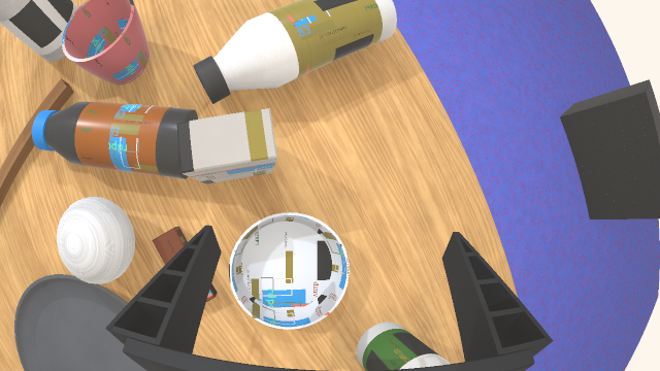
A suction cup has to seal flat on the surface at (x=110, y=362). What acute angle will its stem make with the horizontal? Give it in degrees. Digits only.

90

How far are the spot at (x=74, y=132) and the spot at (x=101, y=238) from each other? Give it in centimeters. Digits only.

7.0

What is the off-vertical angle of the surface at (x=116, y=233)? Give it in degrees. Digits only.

27

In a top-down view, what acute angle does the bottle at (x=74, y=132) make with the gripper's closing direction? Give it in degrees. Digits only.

4

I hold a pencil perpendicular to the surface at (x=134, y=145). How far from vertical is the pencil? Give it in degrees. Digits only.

22

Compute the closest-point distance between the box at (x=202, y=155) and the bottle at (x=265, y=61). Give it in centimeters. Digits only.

2.4

